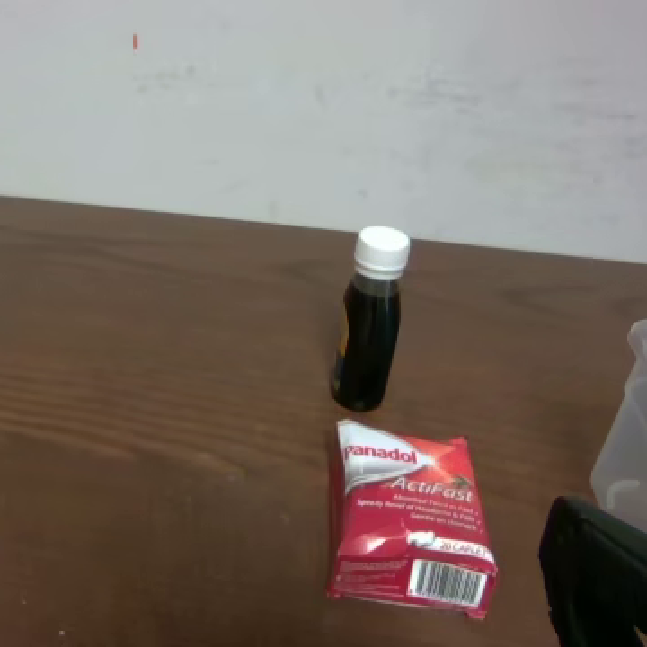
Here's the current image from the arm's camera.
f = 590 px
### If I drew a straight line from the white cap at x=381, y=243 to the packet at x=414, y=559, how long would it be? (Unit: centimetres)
Around 16.1 centimetres.

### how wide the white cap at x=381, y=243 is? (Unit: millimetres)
Around 27 millimetres.

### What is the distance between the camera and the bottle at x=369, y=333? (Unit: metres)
Around 0.339 metres.

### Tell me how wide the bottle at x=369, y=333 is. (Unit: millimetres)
Around 31 millimetres.

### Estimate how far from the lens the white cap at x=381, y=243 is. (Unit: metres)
Around 0.319 metres.

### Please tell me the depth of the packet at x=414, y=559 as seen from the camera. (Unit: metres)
Around 0.249 metres.

